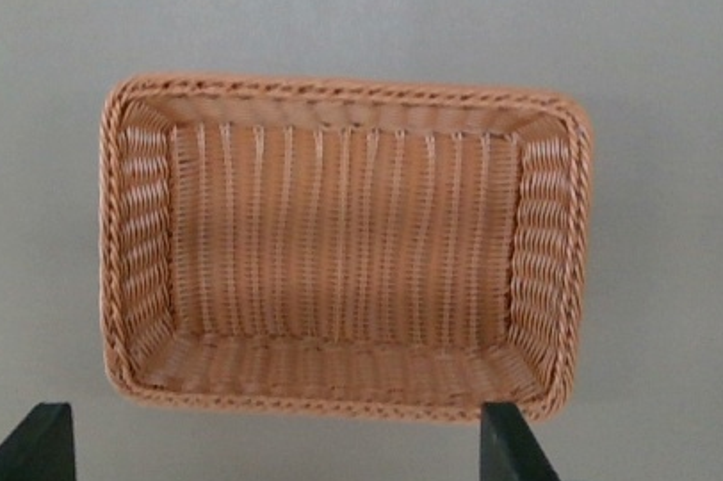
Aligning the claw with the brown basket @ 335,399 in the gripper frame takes 19 mm right and 143 mm down.
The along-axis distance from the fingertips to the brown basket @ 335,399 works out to 326 mm.
